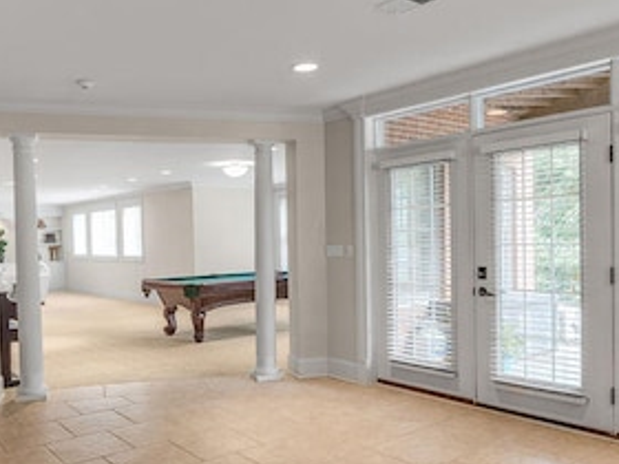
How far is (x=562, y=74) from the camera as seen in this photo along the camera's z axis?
4081 mm

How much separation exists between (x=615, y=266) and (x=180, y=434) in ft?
9.37

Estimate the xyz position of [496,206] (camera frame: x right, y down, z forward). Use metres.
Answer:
(1.25, -0.16, 4.36)

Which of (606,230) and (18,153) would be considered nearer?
(606,230)

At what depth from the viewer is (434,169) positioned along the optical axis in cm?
474

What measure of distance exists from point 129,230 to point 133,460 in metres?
9.83

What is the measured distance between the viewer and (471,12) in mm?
3242

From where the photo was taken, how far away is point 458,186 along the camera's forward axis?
4566 millimetres

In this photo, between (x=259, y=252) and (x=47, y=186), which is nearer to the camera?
(x=259, y=252)

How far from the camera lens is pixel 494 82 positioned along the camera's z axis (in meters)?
4.29

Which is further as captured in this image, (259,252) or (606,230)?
(259,252)

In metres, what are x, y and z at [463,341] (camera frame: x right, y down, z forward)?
(1.09, 0.82, 4.56)

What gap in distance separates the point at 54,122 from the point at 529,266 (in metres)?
3.71

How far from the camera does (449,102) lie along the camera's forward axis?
4674 millimetres

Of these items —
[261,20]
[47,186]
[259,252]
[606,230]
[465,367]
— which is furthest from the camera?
[47,186]

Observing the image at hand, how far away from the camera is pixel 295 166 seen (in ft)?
17.9

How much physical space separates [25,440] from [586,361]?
3.58 meters

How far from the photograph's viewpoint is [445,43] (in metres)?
3.74

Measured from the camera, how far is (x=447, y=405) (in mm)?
4526

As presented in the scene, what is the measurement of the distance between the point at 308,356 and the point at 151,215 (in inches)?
290

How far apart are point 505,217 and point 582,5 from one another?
1.48 metres

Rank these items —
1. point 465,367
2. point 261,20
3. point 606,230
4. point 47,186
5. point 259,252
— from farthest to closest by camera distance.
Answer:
point 47,186 > point 259,252 > point 465,367 > point 606,230 > point 261,20

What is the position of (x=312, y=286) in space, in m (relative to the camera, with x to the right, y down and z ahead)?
(-0.01, 0.51, 5.46)
